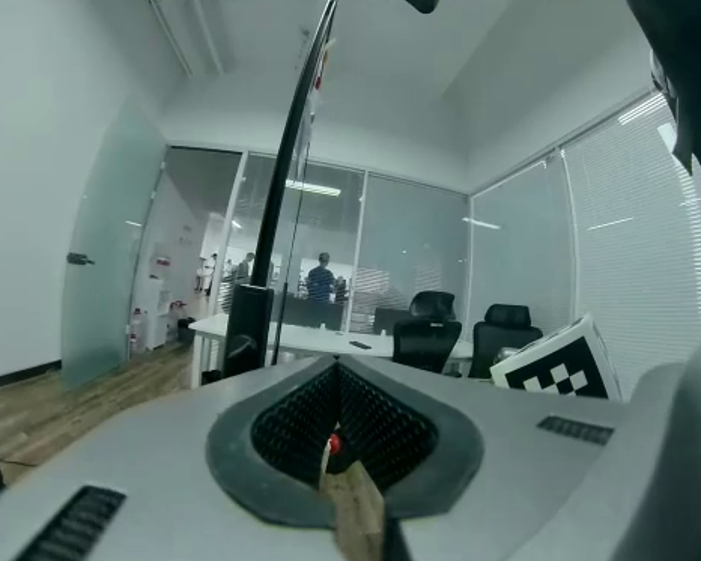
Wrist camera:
The spot at (328, 77) appears at a camera distance of 1.92 m.
Comparing the spot at (447, 136) and the spot at (489, 327), the more distant object is the spot at (447, 136).
From where the picture was taken, the spot at (160, 137) is about 1.60 m away.
